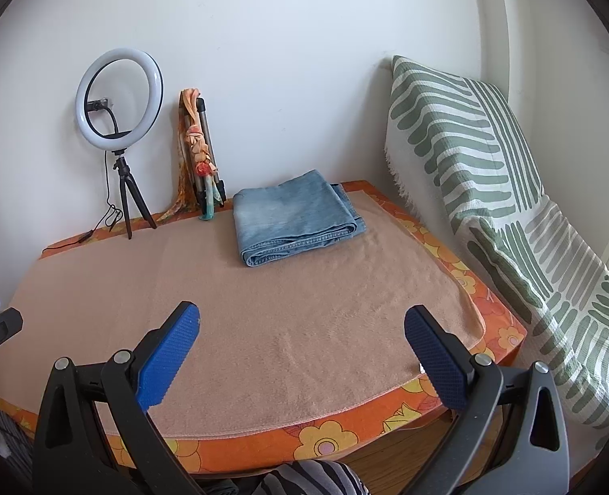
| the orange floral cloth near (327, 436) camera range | 21.5 centimetres |
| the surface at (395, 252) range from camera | 47.0 centimetres |
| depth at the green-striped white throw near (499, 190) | 53.5 centimetres |
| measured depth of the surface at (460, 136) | 49.3 centimetres |
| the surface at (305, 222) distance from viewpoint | 50.0 centimetres |
